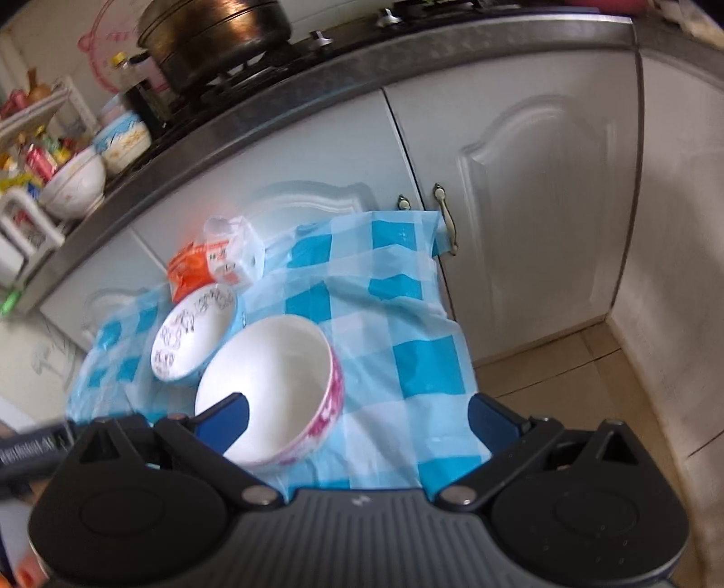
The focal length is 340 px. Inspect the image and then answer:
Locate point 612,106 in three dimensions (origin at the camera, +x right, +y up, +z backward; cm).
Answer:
(35.3, 29.0, -30.5)

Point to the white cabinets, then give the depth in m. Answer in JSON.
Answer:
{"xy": [521, 190], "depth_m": 0.415}

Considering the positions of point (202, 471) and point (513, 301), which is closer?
point (202, 471)

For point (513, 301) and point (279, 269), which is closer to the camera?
point (279, 269)

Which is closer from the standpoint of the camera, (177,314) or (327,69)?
(327,69)

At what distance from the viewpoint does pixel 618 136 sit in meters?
0.340

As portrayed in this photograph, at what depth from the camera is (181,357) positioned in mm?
324

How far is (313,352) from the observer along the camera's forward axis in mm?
239

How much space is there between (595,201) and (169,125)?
770 millimetres

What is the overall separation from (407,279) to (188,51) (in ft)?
1.543

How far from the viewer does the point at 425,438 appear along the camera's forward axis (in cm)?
21.5

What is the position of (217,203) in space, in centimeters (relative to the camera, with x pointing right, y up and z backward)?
(-18.7, 14.0, -38.9)

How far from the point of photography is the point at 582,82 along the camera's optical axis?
0.286 m

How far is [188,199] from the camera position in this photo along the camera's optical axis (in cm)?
37.6

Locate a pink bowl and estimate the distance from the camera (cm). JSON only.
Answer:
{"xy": [272, 385], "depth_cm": 25.8}

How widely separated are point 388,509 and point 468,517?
1.4cm

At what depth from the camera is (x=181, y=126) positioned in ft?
1.341

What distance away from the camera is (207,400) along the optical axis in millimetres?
234

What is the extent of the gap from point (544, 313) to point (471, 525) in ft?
2.247
